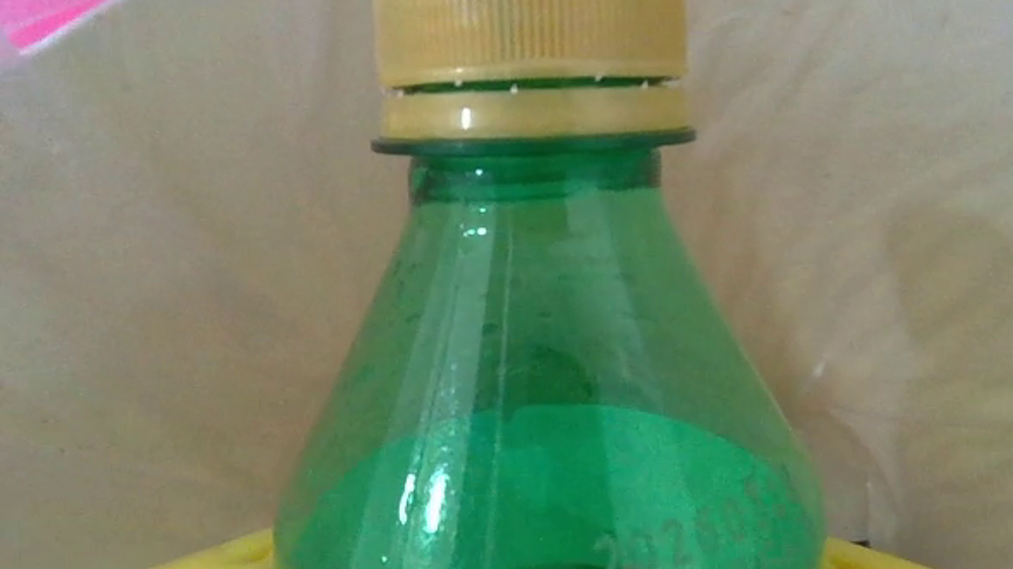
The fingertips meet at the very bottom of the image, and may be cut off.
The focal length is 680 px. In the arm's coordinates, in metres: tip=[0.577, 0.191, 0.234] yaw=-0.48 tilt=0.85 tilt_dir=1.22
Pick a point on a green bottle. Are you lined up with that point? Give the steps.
Green bottle: pixel (543, 454)
Going straight down, the gripper lands at: (555, 564)
Gap right in the image ≈ 0.005 m
Gap up in the image ≈ 0.008 m
Image right, in the arm's axes = (cos(yaw), sin(yaw)) = (cos(-0.48), sin(-0.48)) = (0.887, -0.462)
Image up, in the arm's axes = (-sin(yaw), cos(yaw)) = (0.462, 0.887)
Move = gap right * image right + gap up * image up = 0.005 * (0.887, -0.462) + 0.008 * (0.462, 0.887) = (0.008, 0.005) m
New position = tip + move = (0.577, 0.191) + (0.008, 0.005) = (0.585, 0.196) m
Length of the move = sqrt(0.008^2 + 0.005^2) = 0.009 m
Lined up (within 0.02 m)? 0.009 < 0.02, so yes
